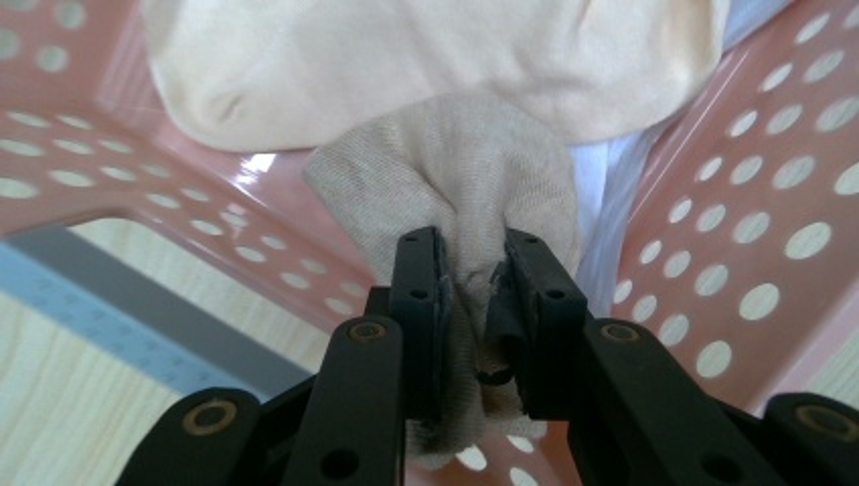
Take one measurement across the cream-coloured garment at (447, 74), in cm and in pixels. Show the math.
Actual size ≈ 17.4 cm
Opposite edges: (154, 74), (710, 74)
Apparent size = 710 - 154 = 556 px
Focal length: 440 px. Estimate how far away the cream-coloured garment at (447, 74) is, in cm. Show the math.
Depth = focal length · actual size / apparent size = 440 · 17.4 / 556 = 13.8 cm
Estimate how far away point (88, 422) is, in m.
0.189
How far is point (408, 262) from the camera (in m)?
0.089
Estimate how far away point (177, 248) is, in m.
0.172
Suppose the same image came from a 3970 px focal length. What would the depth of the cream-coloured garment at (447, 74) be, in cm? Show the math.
Depth = focal length · actual size / apparent size = 3970 · 17.4 / 556 = 124.2 cm
